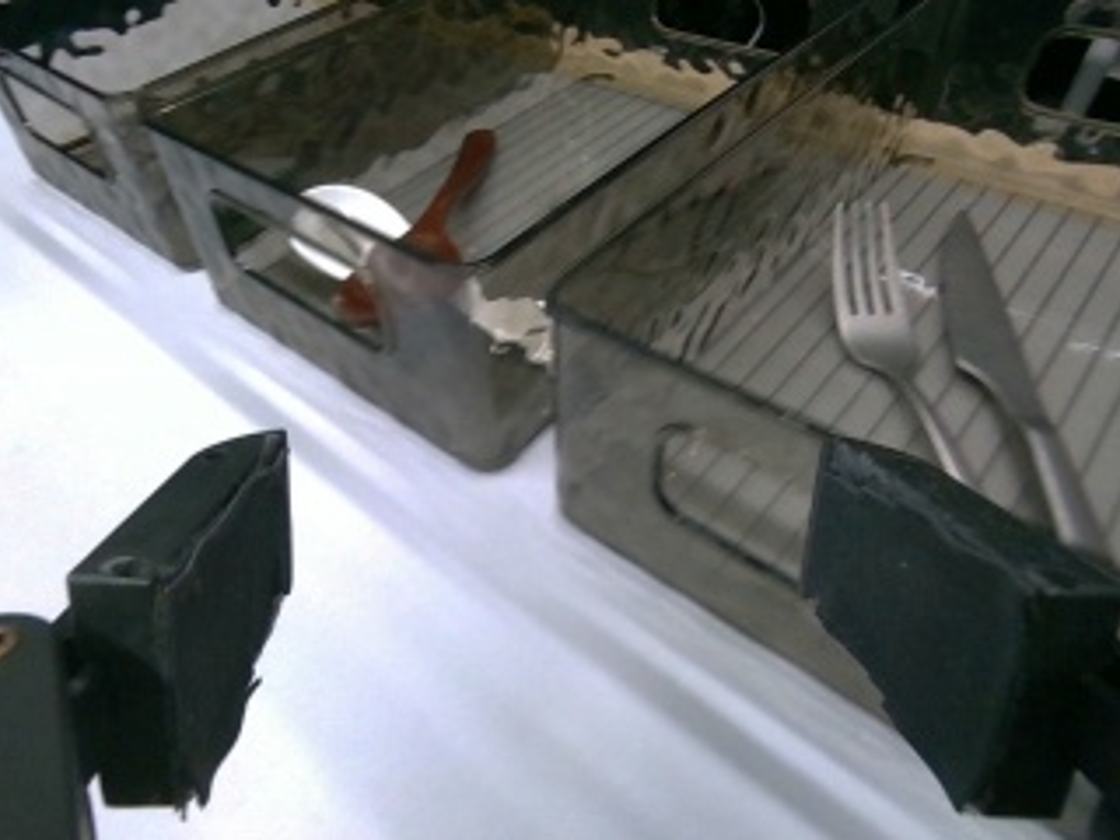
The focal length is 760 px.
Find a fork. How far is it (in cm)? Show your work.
Location: (876, 334)
Edges: (854, 357), (915, 339)
Size in pixels = √((915 - 854)² + (357 - 339)²) = 64 px
Actual size ≈ 2.2 cm
Depth = focal length × actual size / size in pixels = 760 × 2.2 / 64 = 26.1 cm
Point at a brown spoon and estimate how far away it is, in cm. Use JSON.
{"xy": [355, 313], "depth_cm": 23.2}
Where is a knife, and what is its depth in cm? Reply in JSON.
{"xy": [981, 330], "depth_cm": 25.3}
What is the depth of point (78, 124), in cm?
33.6
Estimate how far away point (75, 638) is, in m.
0.064
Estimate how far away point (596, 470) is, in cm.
19.1
